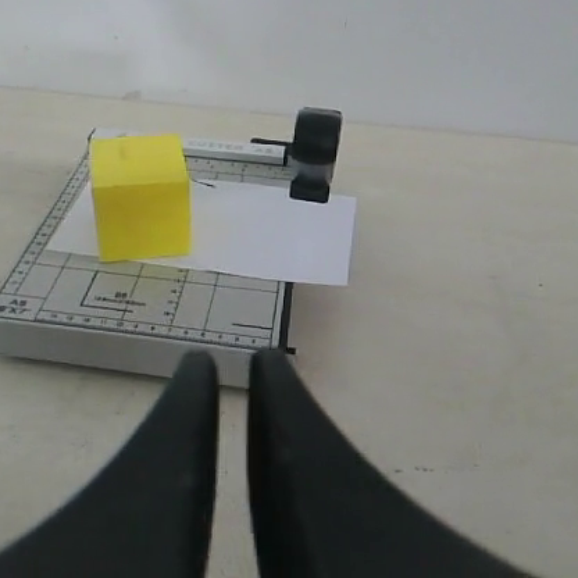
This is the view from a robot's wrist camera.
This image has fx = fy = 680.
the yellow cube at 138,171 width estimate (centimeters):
6.0
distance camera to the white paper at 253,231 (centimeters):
47.8
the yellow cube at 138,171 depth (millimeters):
429
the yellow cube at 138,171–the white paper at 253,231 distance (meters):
0.097
